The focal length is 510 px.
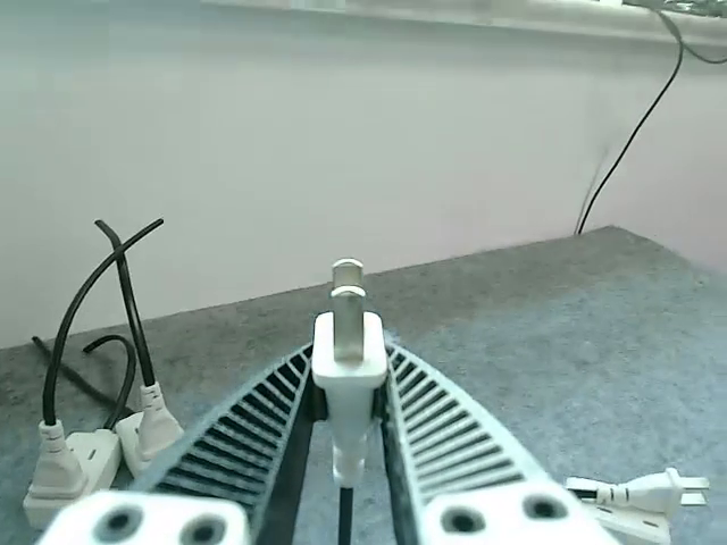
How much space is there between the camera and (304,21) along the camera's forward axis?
0.386m

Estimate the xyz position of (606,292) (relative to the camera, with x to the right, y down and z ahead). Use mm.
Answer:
(239, 19, 507)

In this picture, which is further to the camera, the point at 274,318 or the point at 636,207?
the point at 636,207

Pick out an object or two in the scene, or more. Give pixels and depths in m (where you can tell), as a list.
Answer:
- thin black cable (642, 119)
- plain pale wall (342, 149): 0.445 m
- white two-prong plug (347, 334): 0.115 m

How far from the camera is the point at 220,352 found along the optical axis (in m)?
0.396

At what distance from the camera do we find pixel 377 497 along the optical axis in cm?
29.3

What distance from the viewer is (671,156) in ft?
2.197

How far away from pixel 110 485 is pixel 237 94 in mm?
275

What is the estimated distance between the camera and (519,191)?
0.565m

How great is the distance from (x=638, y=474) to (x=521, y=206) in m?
0.332

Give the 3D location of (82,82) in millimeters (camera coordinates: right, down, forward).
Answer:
(-185, -126, 340)

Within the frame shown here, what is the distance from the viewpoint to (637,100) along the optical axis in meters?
0.599

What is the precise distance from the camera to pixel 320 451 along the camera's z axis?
32.0 cm

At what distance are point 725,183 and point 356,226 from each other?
2.006 feet

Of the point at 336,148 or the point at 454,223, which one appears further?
the point at 454,223

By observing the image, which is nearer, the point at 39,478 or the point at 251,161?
the point at 39,478

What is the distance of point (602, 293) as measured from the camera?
504 millimetres

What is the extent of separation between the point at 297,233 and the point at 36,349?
0.723ft
